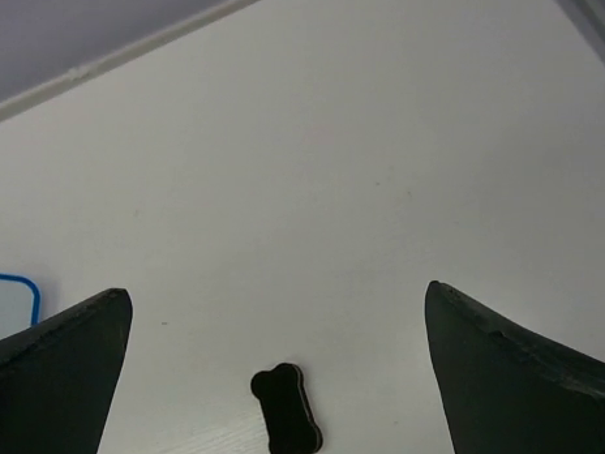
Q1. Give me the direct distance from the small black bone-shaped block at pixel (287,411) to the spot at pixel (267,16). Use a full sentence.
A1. Going straight from the small black bone-shaped block at pixel (287,411) to the spot at pixel (267,16) covers 41.2 centimetres.

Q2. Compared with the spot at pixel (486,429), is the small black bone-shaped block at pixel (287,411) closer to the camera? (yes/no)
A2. no

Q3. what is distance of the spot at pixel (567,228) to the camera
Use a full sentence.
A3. The spot at pixel (567,228) is at a depth of 41.2 centimetres.

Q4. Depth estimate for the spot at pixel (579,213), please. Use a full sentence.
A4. The depth of the spot at pixel (579,213) is 41.4 centimetres.

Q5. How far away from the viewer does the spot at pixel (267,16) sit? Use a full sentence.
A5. The camera sees the spot at pixel (267,16) at a depth of 56.7 centimetres.

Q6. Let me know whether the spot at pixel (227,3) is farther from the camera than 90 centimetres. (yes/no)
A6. no

